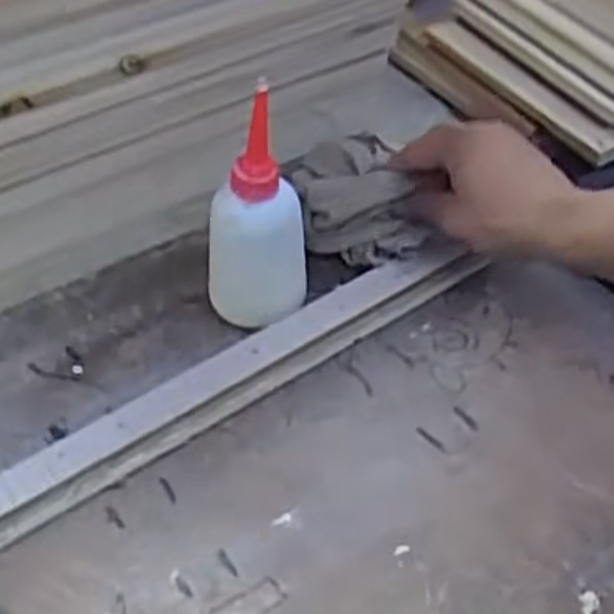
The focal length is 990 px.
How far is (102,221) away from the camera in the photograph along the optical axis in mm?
701

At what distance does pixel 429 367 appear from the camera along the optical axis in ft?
2.072

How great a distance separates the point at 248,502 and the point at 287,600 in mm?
67

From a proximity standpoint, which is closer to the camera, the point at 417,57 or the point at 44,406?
the point at 44,406

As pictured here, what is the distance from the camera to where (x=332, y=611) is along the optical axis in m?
0.510

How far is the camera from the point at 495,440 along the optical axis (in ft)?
1.962

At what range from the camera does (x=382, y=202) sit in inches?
26.41

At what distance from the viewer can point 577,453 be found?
596 millimetres

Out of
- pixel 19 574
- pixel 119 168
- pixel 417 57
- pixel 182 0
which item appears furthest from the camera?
pixel 417 57

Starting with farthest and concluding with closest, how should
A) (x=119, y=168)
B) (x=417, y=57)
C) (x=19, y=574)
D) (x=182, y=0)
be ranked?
(x=417, y=57), (x=119, y=168), (x=182, y=0), (x=19, y=574)

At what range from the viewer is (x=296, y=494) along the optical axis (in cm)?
55.8

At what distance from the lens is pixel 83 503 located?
55.1 cm

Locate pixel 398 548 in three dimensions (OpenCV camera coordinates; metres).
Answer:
(0.050, 0.132, 0.537)

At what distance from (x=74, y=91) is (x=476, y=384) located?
1.003 ft

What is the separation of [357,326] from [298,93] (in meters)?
0.181

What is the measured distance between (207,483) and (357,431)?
0.095 meters

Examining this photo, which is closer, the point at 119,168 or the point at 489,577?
the point at 489,577

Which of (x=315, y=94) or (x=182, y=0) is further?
(x=315, y=94)

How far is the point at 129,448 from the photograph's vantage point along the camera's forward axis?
567mm

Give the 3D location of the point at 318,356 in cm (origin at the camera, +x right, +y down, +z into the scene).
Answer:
(0.7, 3.1, 62.9)

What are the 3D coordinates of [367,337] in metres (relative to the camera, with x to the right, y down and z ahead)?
(0.039, 0.020, 0.644)

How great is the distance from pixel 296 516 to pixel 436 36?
1.485 feet

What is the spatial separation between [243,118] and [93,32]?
0.484 feet
